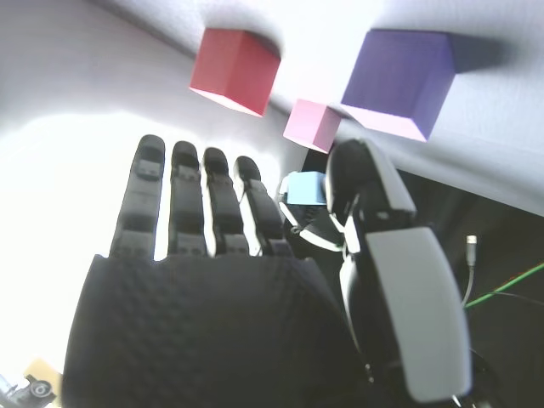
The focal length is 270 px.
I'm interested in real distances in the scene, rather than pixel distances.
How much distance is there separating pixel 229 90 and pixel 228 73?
0.045 ft

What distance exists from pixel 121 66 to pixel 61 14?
7.9 centimetres

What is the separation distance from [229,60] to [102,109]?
0.227 metres

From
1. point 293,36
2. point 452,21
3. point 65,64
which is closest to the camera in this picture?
point 452,21

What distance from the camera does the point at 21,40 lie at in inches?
10.71

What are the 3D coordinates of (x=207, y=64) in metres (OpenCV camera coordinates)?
(-0.060, -0.142, 0.244)

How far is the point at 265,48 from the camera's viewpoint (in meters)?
0.243

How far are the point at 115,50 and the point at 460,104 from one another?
395 mm

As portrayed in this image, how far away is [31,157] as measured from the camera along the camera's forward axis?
0.320m

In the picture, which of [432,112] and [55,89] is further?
[55,89]

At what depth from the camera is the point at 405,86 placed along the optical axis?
0.142 meters

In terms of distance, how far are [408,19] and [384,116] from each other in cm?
4.9

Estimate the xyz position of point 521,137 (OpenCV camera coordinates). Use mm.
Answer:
(209, -69, 215)

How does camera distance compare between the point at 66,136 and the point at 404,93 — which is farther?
the point at 66,136

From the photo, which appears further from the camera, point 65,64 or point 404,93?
point 65,64

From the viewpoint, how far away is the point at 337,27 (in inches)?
6.72

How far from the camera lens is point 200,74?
0.250m

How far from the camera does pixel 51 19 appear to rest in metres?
0.282

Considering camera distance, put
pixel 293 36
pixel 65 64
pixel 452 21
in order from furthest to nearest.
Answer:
pixel 65 64 → pixel 293 36 → pixel 452 21

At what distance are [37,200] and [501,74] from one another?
485 mm

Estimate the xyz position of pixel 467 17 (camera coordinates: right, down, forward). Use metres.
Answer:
(0.088, -0.092, 0.115)

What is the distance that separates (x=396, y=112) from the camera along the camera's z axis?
0.145 meters

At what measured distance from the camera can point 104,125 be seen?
0.362 m
